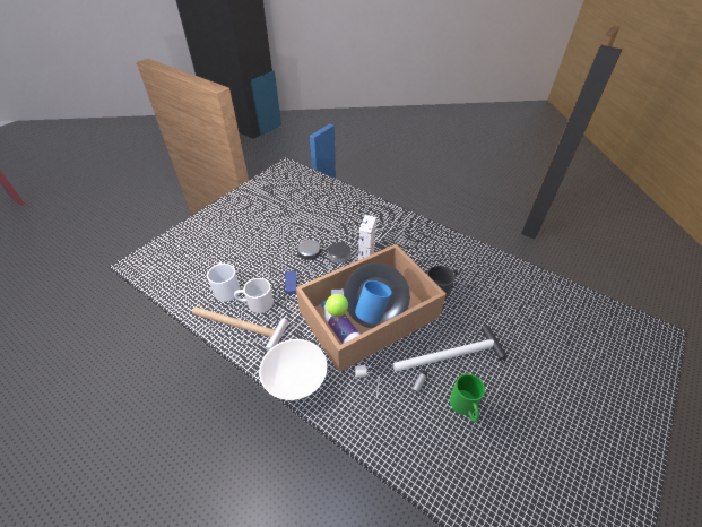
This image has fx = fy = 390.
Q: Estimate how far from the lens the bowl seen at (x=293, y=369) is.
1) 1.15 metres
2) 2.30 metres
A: 1)
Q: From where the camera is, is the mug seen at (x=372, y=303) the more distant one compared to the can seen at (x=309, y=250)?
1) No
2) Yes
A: 1)
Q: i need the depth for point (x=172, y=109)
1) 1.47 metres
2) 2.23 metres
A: 2)
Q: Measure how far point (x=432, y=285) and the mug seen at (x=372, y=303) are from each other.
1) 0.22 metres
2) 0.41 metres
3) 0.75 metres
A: 1)
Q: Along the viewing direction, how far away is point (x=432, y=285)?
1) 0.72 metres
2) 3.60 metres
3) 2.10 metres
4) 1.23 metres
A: 4)
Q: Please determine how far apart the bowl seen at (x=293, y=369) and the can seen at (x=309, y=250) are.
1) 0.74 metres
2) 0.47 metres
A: 2)
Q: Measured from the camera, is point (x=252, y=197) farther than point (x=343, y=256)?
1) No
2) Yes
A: 2)
